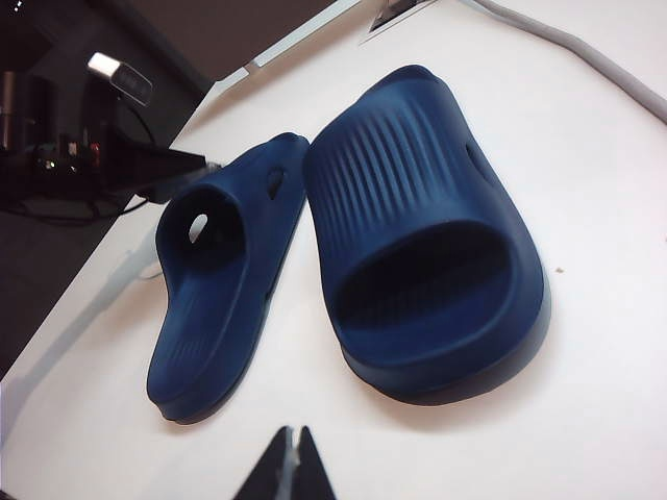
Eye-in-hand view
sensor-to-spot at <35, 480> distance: 16.1 in
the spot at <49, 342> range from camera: 25.2 in
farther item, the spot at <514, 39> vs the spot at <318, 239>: the spot at <514, 39>
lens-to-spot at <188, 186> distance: 15.4 in
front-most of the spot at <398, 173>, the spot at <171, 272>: the spot at <398, 173>
